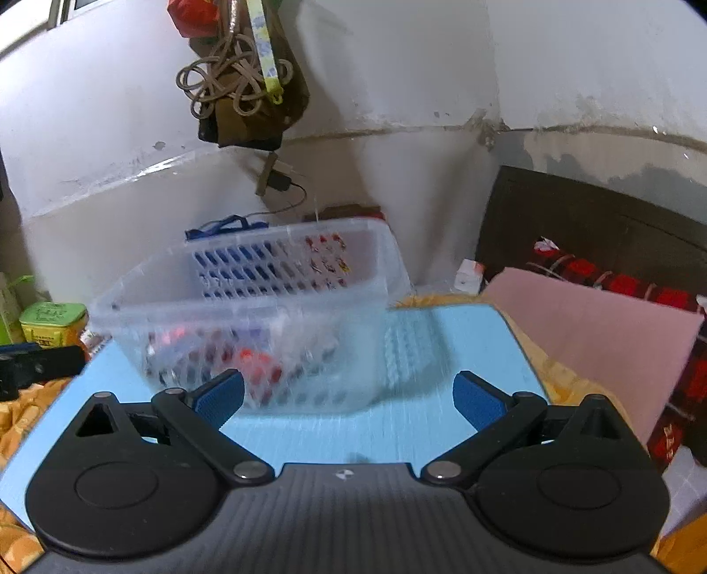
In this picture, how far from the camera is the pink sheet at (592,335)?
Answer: 526 millimetres
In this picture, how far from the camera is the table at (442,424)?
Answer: 241 millimetres
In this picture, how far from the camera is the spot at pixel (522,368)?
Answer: 281 millimetres
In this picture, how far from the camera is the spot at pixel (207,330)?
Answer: 216 millimetres
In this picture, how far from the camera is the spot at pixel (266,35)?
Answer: 513 millimetres
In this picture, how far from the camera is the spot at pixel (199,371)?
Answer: 239 millimetres
